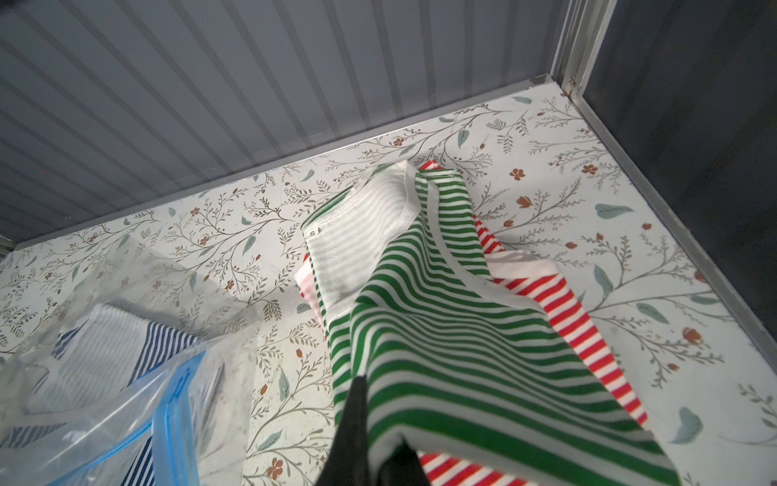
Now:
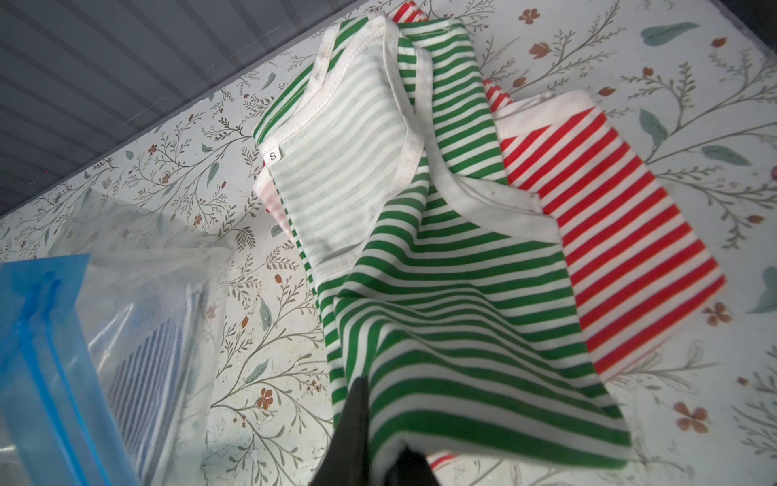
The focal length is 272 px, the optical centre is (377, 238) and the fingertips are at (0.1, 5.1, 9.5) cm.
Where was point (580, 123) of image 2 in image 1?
[549, 282]
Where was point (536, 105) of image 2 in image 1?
[520, 261]
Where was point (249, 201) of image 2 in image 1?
[280, 277]
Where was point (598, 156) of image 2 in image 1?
[560, 309]
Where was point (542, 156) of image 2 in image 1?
[525, 295]
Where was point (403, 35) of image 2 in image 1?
[419, 172]
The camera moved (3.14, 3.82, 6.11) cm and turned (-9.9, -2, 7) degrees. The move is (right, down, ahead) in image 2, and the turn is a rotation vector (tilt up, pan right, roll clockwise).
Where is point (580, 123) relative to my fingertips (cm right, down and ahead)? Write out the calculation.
In image 1: (549, 282)
Lens distortion: small, but non-square pixels can throw off triangulation
Depth ≈ 15.1 cm
Right of the camera ≈ 11.3 cm
Down from the camera ≈ -5.9 cm
From the fingertips = (right, down, depth) - fingertips = (11.3, -5.9, 15.1) - (0.1, 5.1, 9.5) = (11.2, -11.0, 5.6) cm
Between the fingers? no
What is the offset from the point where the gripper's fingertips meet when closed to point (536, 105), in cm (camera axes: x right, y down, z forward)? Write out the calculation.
In image 1: (520, 261)
Lens distortion: small, but non-square pixels can throw off triangulation
Depth ≈ 16.3 cm
Right of the camera ≈ 9.6 cm
Down from the camera ≈ -7.5 cm
From the fingertips = (right, down, depth) - fingertips = (9.6, -7.5, 16.3) - (0.1, 5.1, 9.5) = (9.5, -12.6, 6.8) cm
Between the fingers? no
